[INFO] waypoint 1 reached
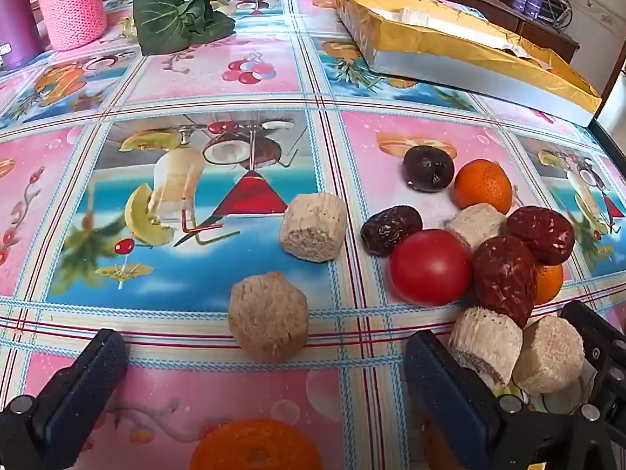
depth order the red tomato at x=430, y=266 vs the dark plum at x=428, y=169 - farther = the dark plum
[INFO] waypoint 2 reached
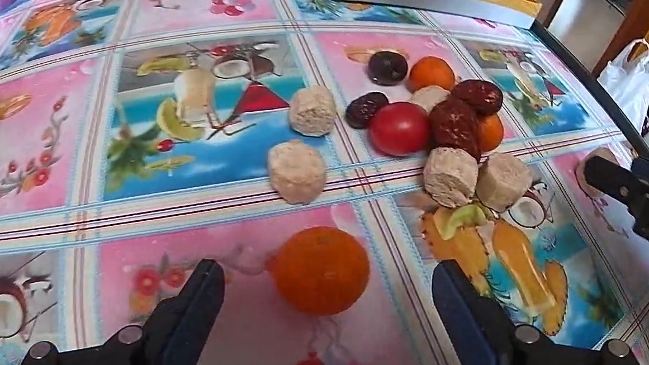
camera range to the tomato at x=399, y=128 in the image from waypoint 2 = 6.9 inches
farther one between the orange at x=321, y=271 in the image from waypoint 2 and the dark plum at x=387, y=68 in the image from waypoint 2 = the dark plum
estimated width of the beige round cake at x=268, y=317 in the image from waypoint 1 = 1.0 inches
